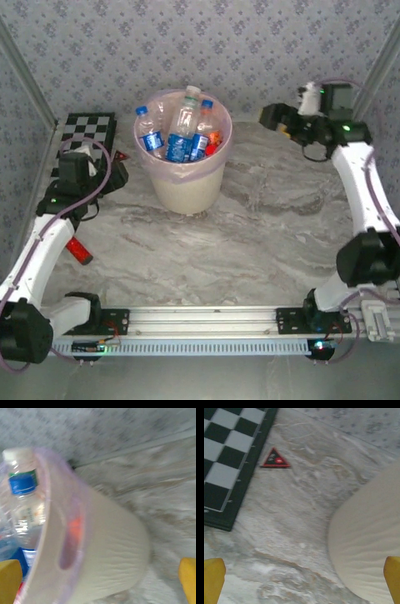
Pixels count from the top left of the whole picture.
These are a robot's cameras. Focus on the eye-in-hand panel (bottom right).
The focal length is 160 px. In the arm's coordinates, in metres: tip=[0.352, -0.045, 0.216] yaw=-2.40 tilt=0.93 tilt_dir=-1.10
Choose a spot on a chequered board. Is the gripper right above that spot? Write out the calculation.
Chequered board: at (205, 461)
Going straight down, the gripper lands at: (263, 575)
Offset right in the picture: about -0.116 m
Offset up in the picture: about 0.169 m
Picture right, in the arm's axes = (cos(yaw), sin(yaw)) = (cos(-2.40), sin(-2.40)) = (-0.737, -0.675)
Picture up, in the arm's axes = (-sin(yaw), cos(yaw)) = (0.675, -0.737)
Move = offset right * picture right + offset up * picture up = -0.116 * (-0.737, -0.675) + 0.169 * (0.675, -0.737) = (0.200, -0.046) m
Goal = tip + move = (0.352, -0.045) + (0.200, -0.046) = (0.552, -0.091) m
Length of the move = sqrt(0.200^2 + (-0.046)^2) = 0.205 m
Lined up (within 0.02 m)? 0.205 >= 0.02, so no
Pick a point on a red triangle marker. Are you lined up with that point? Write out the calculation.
Red triangle marker: at (275, 459)
Going straight down, the gripper lands at: (263, 575)
Offset right in the picture: about 0.000 m
Offset up in the picture: about 0.231 m
Picture right, in the arm's axes = (cos(yaw), sin(yaw)) = (cos(-2.40), sin(-2.40)) = (-0.737, -0.675)
Picture up, in the arm's axes = (-sin(yaw), cos(yaw)) = (0.675, -0.737)
Move = offset right * picture right + offset up * picture up = 0.000 * (-0.737, -0.675) + 0.231 * (0.675, -0.737) = (0.156, -0.170) m
Goal = tip + move = (0.352, -0.045) + (0.156, -0.170) = (0.508, -0.215) m
Length of the move = sqrt(0.156^2 + (-0.170)^2) = 0.231 m
Lined up (within 0.02 m)? 0.231 >= 0.02, so no
